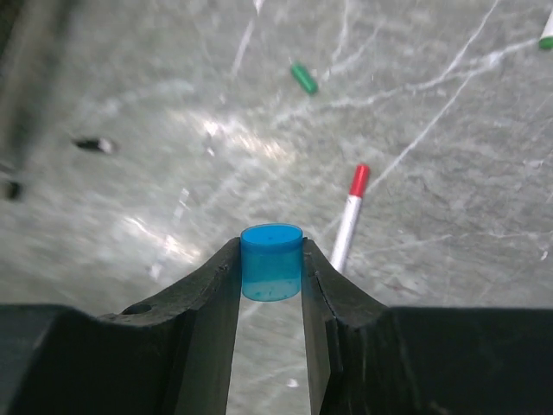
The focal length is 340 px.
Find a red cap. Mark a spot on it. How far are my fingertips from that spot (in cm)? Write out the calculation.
Where the fingertips would meet: at (270, 248), depth ≈ 14.9 cm
Red cap: at (361, 175), depth ≈ 31.8 cm
Forward = object depth − fingertip depth = 31.8 − 14.9 = 16.9 cm
Right of the fingertips ≈ 7.9 cm
Down from the fingertips ≈ -4.7 cm
Total distance = √(forward² + right² + down²) = √(16.9² + 7.9² + (-4.7)²) = 19.2 cm
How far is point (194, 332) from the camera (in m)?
0.066
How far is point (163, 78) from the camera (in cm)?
35.4
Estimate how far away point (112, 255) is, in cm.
35.8
